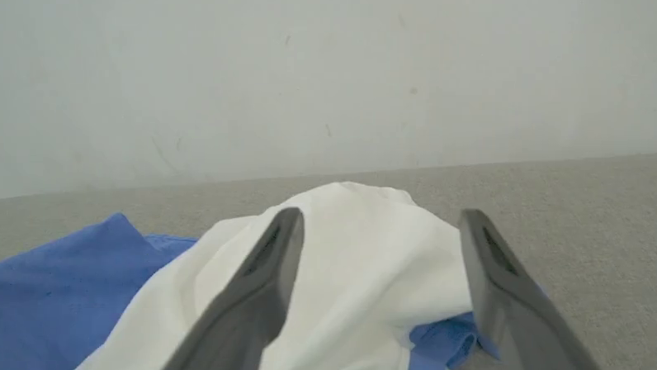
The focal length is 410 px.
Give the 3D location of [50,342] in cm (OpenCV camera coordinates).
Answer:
(-16.8, 9.6, 26.6)

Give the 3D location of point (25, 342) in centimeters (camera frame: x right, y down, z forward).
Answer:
(-17.9, 9.4, 26.0)

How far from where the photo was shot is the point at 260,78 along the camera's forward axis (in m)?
0.564

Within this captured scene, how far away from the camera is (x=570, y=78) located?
0.469 meters

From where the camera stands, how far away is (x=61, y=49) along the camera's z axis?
1.989 feet

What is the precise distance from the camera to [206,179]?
0.670 meters

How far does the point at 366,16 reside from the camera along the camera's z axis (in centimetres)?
49.2

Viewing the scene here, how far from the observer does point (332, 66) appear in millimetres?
534

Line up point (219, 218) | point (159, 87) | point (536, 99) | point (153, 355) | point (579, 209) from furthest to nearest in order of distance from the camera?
1. point (159, 87)
2. point (536, 99)
3. point (219, 218)
4. point (579, 209)
5. point (153, 355)

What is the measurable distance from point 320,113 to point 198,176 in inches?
9.08

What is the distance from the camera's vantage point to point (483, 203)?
0.338m

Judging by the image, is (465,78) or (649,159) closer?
(649,159)

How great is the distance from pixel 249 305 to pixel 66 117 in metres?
0.705

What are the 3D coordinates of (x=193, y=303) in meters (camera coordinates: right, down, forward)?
(-0.070, 0.062, 0.223)

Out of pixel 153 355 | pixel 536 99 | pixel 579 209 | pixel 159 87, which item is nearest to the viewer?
pixel 153 355

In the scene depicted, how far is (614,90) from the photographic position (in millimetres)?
463

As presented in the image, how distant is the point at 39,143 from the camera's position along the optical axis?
0.702m

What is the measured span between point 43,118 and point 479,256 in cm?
75.6

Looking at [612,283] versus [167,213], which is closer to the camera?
[612,283]

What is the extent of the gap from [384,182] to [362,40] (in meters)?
0.198

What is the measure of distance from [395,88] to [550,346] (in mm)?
493

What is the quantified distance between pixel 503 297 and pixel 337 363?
0.350ft

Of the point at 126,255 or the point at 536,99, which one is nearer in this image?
the point at 126,255
